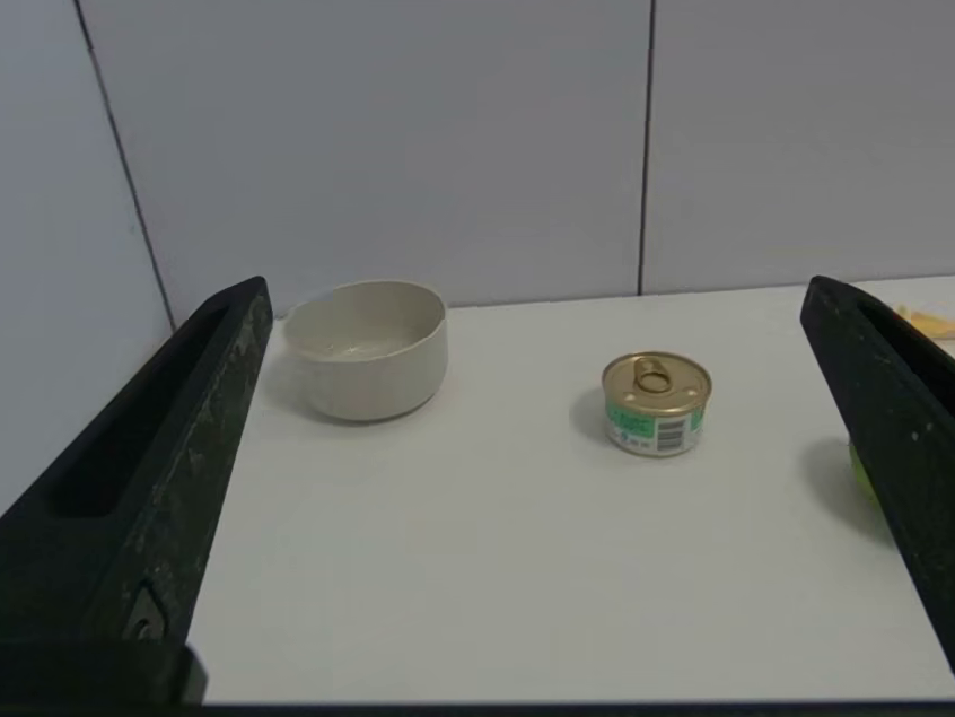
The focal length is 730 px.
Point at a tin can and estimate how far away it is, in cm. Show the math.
Pixel: (657, 402)
Edges: (605, 404), (707, 404)
Size in pixels = 707 - 605 = 102 px
Physical size: about 5.9 cm
Depth = focal length * physical size / size in pixels = 730 * 5.9 / 102 = 42.2 cm
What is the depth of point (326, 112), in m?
0.544
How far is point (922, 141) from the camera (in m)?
0.563
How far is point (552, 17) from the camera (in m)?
0.513
